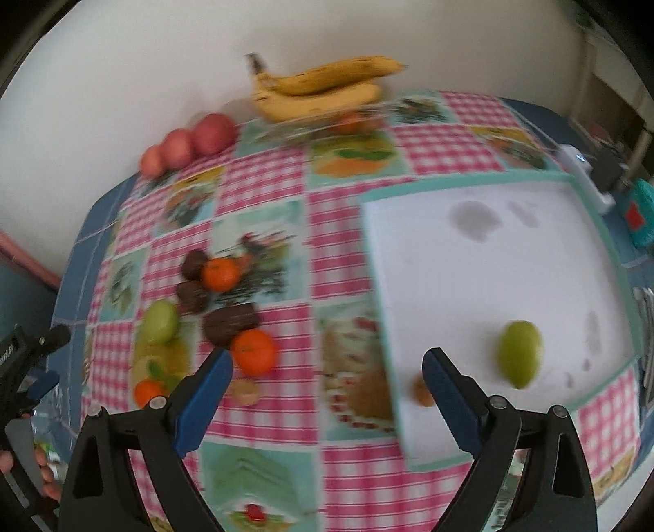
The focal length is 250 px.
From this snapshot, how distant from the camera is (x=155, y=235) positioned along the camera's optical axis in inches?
12.25

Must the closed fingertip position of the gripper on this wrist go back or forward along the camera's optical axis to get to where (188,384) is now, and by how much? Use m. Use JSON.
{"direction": "back", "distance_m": 0.053}

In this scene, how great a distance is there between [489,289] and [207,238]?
308 millimetres

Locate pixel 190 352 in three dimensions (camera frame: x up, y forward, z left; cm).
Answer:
(-7.4, 22.5, 14.0)

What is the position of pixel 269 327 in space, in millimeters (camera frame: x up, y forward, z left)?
(-42, 219, 51)

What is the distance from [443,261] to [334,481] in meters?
0.208

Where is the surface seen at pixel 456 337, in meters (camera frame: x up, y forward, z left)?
(-0.045, 0.178, -0.104)

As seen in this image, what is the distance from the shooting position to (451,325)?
182 mm

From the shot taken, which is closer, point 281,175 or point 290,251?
point 290,251

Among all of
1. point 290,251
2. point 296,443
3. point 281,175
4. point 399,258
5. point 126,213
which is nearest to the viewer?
point 296,443

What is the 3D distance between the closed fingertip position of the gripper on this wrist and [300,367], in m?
0.082

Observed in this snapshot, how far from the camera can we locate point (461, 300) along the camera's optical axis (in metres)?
0.188

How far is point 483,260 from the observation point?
196 millimetres

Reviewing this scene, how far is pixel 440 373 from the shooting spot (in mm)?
88

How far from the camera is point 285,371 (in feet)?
0.658

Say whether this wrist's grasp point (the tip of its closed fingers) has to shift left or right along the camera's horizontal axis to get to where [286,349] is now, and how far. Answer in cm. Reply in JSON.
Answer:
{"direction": "left", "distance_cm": 3.5}

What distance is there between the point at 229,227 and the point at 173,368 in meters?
0.174

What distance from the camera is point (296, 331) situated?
213 millimetres

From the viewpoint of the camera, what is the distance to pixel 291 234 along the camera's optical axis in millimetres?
255

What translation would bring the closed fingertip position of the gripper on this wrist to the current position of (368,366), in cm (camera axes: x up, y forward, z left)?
(-3.1, 6.0, -3.2)

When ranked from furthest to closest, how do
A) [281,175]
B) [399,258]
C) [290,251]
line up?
[281,175]
[290,251]
[399,258]

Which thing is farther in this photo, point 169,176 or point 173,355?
point 169,176

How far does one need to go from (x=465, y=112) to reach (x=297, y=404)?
0.467 metres

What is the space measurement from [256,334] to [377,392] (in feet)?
0.343

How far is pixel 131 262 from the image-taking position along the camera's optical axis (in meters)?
0.306

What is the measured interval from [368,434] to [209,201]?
32.8cm

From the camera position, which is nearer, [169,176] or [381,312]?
[381,312]
